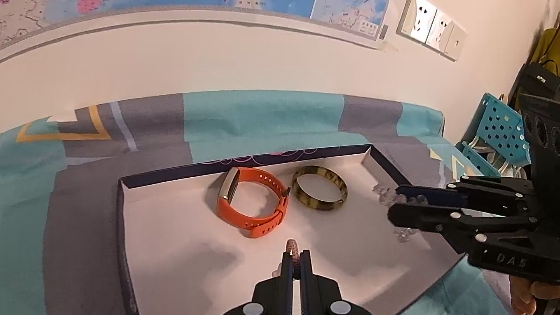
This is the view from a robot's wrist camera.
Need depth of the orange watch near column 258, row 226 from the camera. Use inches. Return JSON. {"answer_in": 7.9}
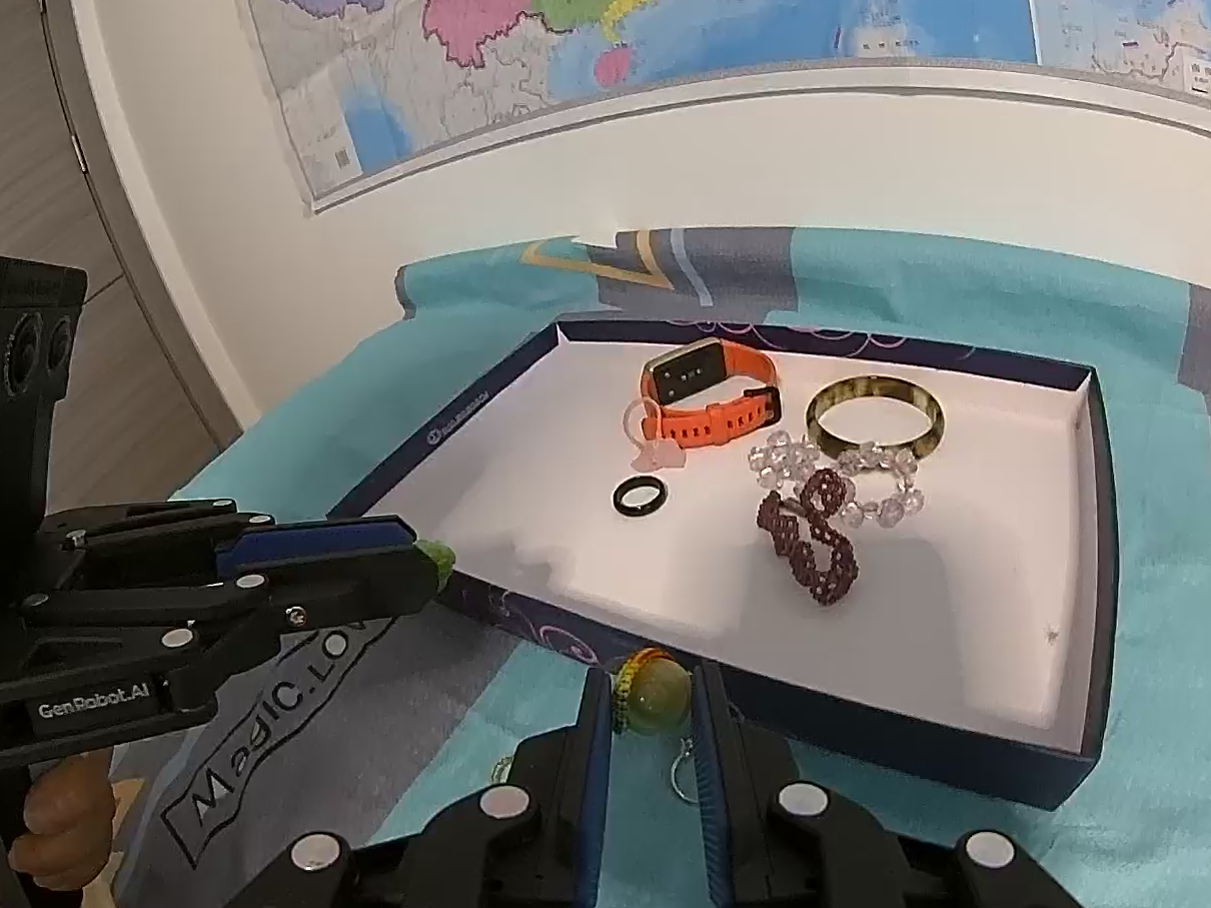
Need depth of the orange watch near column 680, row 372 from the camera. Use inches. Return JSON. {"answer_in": 11.7}
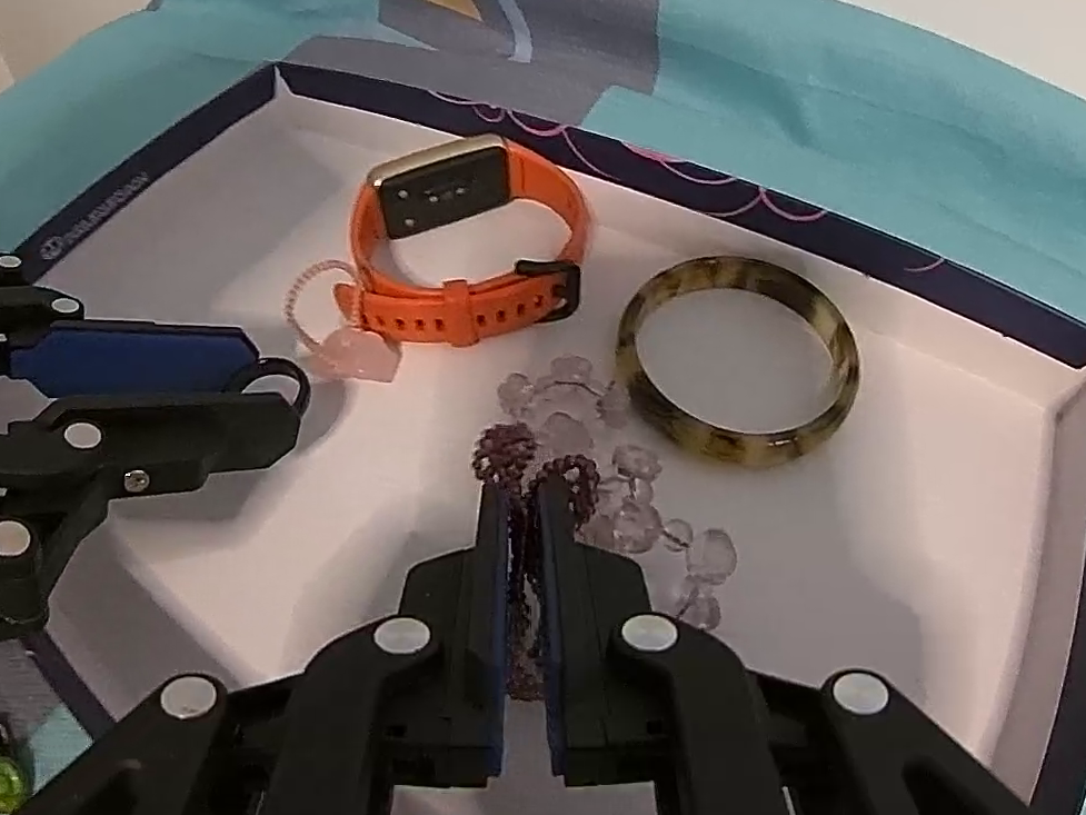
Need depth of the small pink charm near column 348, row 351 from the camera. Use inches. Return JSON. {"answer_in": 6.5}
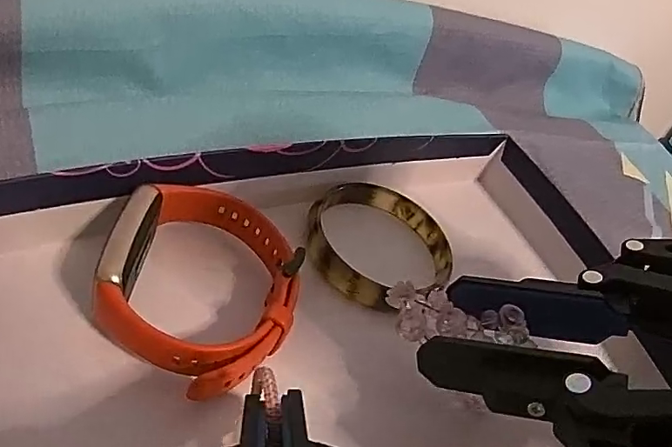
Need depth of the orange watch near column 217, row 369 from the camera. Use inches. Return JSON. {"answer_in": 5.8}
